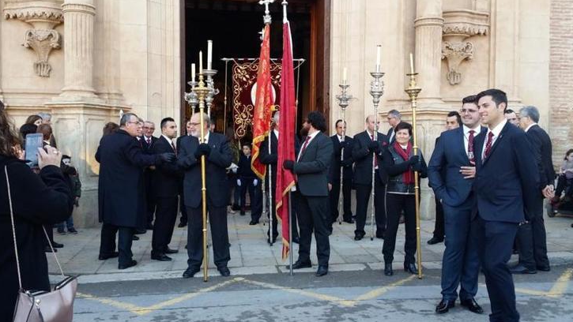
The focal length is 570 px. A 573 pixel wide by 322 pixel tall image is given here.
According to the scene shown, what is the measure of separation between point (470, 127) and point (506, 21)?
744 centimetres

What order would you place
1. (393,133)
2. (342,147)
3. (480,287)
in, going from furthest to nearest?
(342,147)
(393,133)
(480,287)

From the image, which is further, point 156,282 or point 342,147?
point 342,147

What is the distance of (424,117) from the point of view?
437 inches

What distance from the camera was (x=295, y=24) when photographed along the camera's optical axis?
56.4ft

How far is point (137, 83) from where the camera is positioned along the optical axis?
10.9 meters

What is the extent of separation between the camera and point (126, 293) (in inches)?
244

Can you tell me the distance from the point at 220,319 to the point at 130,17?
24.4 feet

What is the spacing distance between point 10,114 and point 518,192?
9018mm

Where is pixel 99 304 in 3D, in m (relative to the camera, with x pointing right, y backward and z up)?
(-1.91, -5.80, -1.46)

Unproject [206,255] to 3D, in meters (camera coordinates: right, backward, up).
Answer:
(-0.94, -6.67, -1.11)

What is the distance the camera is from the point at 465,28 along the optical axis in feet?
38.2

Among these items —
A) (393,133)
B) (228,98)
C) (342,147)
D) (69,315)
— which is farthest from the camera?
(228,98)

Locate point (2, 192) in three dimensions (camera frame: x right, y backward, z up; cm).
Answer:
(-131, -261, -15)

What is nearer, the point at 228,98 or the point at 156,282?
the point at 156,282

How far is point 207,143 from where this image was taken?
22.7 ft

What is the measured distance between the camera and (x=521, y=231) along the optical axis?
710cm

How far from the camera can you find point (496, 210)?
180 inches

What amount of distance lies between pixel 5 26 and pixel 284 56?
20.6 feet

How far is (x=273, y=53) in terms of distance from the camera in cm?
1869

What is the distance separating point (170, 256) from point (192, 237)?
4.08 ft

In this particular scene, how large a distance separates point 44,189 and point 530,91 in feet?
37.5
